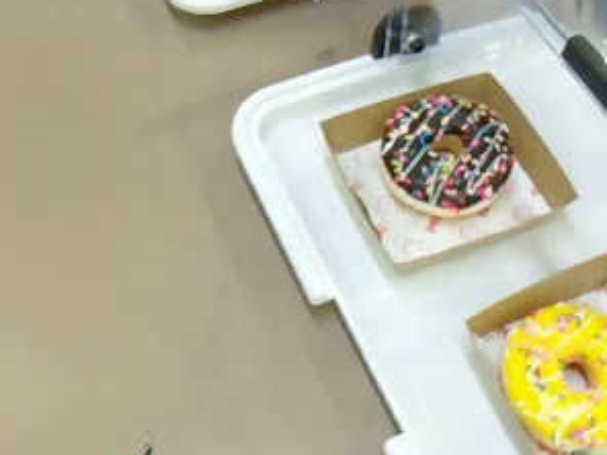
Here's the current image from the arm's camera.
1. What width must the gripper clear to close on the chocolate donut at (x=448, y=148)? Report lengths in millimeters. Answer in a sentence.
The chocolate donut at (x=448, y=148) measures 91 millimeters across.
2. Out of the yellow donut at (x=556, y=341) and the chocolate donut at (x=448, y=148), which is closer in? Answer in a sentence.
Comparing the yellow donut at (x=556, y=341) and the chocolate donut at (x=448, y=148), the smaller distance from the camera belongs to the yellow donut.
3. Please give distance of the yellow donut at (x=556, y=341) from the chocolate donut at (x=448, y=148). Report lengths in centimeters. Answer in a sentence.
The Euclidean distance from the yellow donut at (x=556, y=341) to the chocolate donut at (x=448, y=148) measures 15.6 centimeters.
